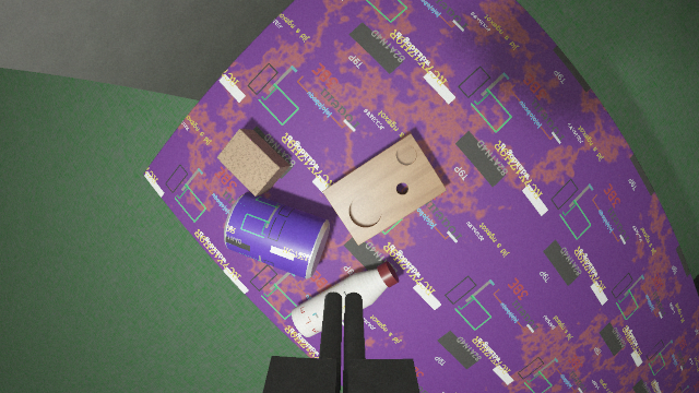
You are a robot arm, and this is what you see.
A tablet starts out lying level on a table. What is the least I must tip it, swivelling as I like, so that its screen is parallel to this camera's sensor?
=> 11 deg
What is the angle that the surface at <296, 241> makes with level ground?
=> 20 deg
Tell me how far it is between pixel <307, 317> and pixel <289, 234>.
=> 0.12 m
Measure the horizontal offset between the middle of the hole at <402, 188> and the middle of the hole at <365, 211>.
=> 0.05 m
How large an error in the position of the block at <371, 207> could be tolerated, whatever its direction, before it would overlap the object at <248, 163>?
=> 0.05 m
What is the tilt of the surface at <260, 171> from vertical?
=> 90 deg
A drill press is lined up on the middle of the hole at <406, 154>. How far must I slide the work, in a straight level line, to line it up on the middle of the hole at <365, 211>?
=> 0.08 m
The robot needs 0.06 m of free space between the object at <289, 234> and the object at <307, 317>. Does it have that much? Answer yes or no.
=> no
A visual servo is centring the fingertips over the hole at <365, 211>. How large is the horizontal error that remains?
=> 0.02 m
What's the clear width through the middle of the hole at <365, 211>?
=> 0.04 m
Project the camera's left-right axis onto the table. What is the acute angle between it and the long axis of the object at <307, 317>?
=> 34 deg
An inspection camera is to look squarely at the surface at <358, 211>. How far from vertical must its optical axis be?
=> 0 deg
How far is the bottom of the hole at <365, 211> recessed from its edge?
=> 0.01 m
